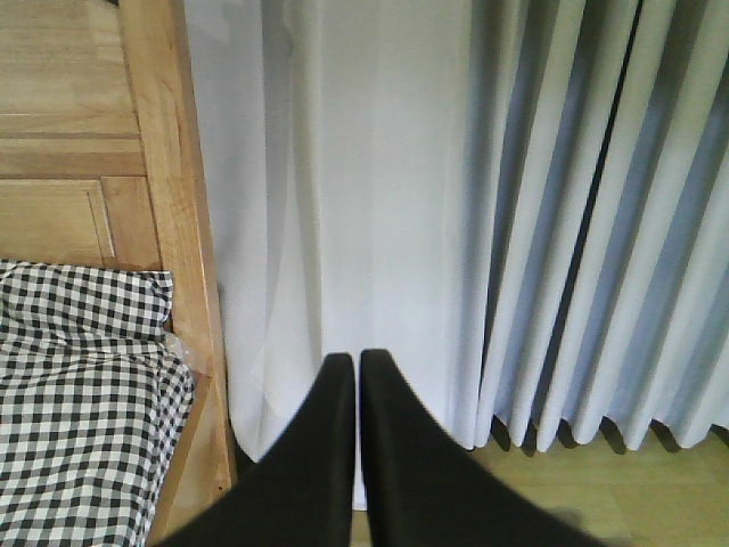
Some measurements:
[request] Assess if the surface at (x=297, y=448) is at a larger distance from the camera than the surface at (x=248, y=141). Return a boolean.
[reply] False
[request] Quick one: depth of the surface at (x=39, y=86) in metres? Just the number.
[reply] 0.723
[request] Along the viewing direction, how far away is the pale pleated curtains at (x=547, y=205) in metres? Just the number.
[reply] 1.049
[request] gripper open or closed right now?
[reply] It's closed, with the dark fingertips together.
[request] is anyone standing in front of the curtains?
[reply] No, there's nobody in view.
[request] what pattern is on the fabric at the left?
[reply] black and white checks
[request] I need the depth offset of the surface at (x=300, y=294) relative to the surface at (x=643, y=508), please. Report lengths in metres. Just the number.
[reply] -0.239
